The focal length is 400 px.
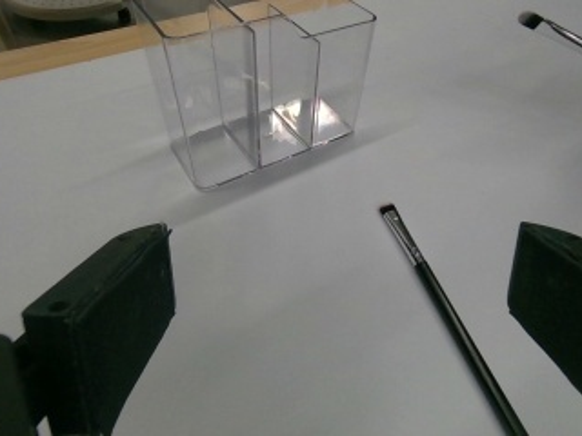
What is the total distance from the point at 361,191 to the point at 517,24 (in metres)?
0.336

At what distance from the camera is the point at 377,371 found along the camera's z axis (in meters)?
0.185

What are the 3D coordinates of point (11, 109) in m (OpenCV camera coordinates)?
(-0.215, -0.084, 0.307)

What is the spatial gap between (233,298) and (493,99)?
0.282 meters

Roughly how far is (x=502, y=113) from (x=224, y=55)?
0.243m

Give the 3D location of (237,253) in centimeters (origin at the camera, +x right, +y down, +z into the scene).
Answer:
(-3.0, 2.0, 22.6)

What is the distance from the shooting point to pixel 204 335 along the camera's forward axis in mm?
195

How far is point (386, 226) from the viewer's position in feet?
0.792

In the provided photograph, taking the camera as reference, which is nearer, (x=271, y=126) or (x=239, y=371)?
(x=239, y=371)

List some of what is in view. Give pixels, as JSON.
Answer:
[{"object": "clear organizer", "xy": [260, 82]}]

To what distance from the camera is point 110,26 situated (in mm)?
1624

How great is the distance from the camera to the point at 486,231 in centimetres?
24.0

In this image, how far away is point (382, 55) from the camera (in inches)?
14.80

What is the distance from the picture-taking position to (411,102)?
0.327 m

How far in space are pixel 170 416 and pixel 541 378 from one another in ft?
0.563

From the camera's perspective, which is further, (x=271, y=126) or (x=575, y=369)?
(x=271, y=126)

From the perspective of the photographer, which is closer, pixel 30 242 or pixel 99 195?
pixel 30 242

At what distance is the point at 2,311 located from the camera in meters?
0.200
